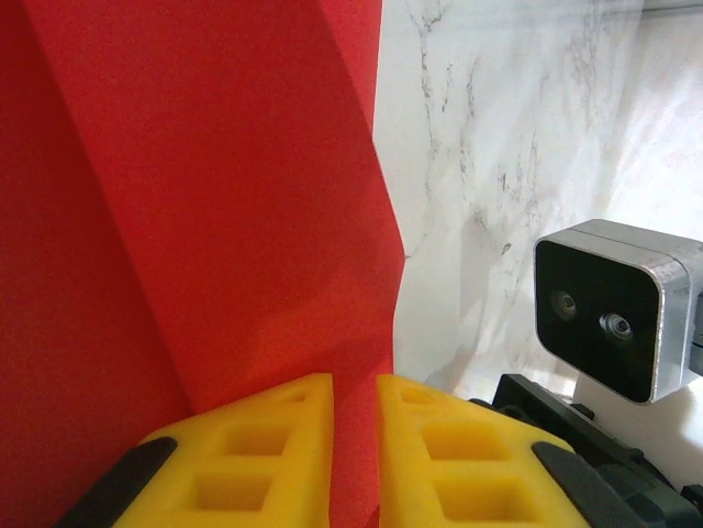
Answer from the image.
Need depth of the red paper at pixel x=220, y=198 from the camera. 6 cm.
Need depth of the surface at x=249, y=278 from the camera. 7 cm.
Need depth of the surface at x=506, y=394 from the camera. 16 cm.
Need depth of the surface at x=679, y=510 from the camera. 11 cm.
